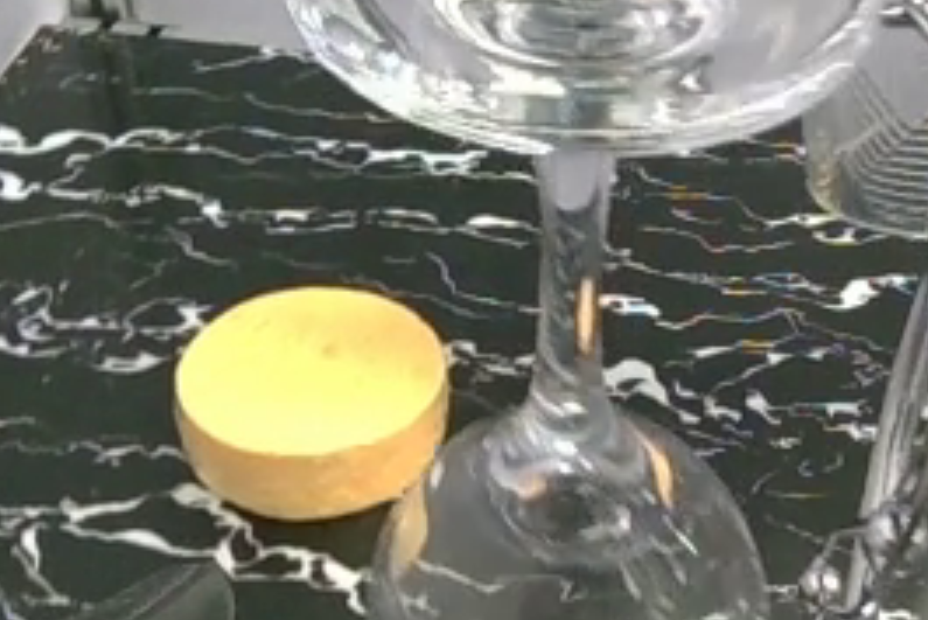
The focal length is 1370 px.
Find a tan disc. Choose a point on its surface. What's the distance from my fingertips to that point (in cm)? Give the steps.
Where the fingertips would meet: at (617, 607), depth ~ 14.9 cm
Tan disc: at (316, 390), depth ~ 54.7 cm
Forward = object depth - fingertip depth = 54.7 - 14.9 = 39.8 cm
Right of the fingertips ~ -12.5 cm
Down from the fingertips ~ -3.5 cm
Total distance = sqrt(forward**2 + right**2 + down**2) = sqrt(39.8**2 + (-12.5)**2 + (-3.5)**2) = 41.9 cm
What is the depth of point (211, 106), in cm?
75.3
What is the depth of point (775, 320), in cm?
67.0
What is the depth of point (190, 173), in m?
0.708
